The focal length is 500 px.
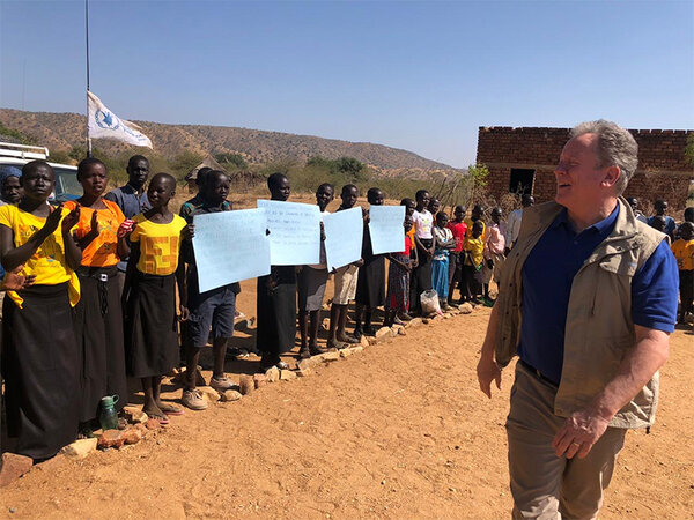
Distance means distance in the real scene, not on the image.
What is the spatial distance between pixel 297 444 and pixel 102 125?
21.6 ft

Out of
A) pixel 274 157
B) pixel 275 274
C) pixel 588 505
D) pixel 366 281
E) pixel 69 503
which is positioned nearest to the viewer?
pixel 588 505

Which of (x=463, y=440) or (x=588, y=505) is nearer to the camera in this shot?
(x=588, y=505)

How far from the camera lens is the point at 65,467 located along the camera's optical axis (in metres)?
3.27

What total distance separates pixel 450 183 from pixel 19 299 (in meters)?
18.0

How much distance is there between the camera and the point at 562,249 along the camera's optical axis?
2162 millimetres

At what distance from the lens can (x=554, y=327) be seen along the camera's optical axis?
84.0 inches

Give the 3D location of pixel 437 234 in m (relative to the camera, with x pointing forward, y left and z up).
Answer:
(7.80, -1.41, 0.40)

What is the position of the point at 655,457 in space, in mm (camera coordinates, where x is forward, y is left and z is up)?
(3830, -2347, -1502)

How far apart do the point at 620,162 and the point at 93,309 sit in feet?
11.3

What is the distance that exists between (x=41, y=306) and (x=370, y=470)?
243 cm

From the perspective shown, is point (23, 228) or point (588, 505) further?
point (23, 228)

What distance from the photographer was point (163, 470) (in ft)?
10.8

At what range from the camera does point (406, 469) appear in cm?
347

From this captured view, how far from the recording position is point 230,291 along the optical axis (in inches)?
183

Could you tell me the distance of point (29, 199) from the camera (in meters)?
3.21

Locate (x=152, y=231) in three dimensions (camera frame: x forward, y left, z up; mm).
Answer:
(3846, 1490, 217)

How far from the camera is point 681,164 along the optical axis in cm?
1479

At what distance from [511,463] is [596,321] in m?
0.81

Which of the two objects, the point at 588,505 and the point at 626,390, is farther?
the point at 588,505

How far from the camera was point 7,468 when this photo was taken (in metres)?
3.06

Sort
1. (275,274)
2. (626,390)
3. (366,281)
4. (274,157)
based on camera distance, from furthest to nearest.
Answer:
(274,157), (366,281), (275,274), (626,390)

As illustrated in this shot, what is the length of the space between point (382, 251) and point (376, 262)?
0.70 ft
